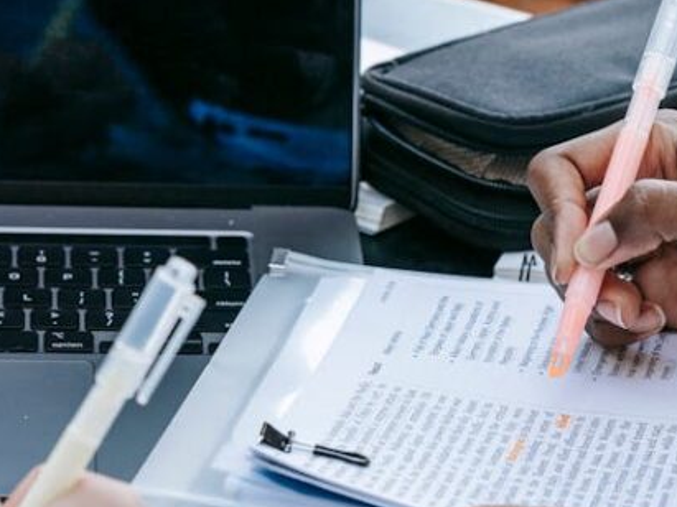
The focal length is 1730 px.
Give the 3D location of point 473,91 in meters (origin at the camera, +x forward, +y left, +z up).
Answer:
(0.98, -0.08, 0.09)

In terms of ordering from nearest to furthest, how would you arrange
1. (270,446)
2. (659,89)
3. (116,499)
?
(116,499) → (270,446) → (659,89)

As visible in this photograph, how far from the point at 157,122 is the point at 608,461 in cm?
33

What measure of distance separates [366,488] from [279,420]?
0.07 metres

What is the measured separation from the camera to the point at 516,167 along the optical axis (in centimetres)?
97

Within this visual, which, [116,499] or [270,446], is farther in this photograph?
[270,446]

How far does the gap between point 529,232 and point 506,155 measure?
47 millimetres

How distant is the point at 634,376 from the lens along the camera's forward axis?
2.62 feet

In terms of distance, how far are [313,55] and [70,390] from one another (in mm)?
226

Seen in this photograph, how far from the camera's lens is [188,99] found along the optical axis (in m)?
0.93

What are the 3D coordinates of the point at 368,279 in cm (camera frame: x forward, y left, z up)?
(88, -2, -1)

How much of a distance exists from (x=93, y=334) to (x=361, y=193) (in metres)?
0.21

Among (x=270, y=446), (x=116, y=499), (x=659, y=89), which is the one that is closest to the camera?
(x=116, y=499)

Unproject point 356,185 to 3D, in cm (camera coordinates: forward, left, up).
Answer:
(96, -1, 4)

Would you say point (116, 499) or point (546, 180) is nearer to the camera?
point (116, 499)

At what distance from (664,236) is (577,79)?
193 millimetres

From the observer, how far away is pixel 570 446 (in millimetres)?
739

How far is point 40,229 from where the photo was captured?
93 cm

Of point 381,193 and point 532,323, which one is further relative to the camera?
point 381,193

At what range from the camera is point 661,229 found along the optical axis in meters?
0.82

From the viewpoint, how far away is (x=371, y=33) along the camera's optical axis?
1.21 m

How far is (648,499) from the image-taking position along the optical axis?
0.70 meters

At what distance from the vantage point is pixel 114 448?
30.6 inches
